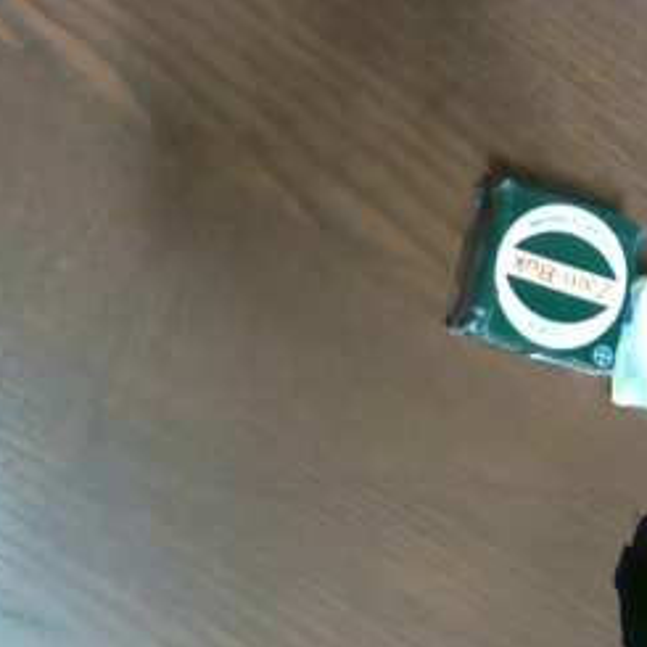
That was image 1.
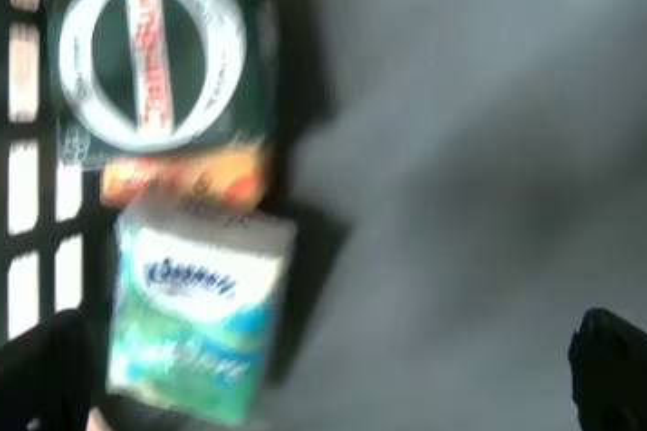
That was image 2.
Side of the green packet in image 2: left.
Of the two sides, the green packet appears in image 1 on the right.
